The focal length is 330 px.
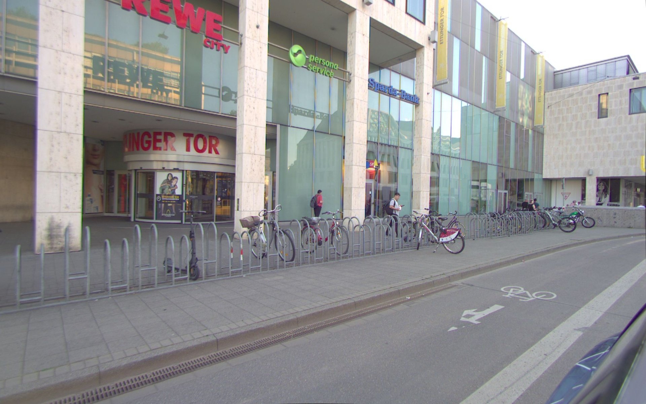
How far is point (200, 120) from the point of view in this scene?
536 inches

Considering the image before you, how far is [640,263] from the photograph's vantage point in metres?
8.03

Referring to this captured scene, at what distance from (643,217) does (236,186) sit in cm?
2417

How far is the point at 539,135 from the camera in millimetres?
39487

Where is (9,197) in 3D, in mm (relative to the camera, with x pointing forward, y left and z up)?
(14087, 13044, 26)

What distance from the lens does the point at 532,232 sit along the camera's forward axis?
1475 cm

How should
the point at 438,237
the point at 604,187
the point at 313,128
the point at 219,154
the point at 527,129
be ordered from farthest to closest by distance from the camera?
1. the point at 604,187
2. the point at 527,129
3. the point at 313,128
4. the point at 219,154
5. the point at 438,237

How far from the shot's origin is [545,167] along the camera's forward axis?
3892 centimetres

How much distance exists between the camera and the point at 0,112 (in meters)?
12.6

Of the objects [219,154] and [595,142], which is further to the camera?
[595,142]

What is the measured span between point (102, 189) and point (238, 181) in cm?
1256

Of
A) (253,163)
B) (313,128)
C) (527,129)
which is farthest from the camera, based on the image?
(527,129)

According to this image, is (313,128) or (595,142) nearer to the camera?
(313,128)

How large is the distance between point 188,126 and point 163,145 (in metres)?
1.48

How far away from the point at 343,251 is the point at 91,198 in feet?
54.2

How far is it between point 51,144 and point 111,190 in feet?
42.0

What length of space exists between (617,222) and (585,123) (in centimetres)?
2043

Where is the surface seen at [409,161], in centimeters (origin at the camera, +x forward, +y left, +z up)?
(2205, -598, 231)

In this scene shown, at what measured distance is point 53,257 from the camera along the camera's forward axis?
726 cm

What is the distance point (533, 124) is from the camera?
119ft

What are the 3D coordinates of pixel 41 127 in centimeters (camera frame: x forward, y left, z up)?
(761, 631, 156)

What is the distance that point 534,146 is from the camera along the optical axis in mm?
39860

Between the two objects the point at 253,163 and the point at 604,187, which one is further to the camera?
the point at 604,187
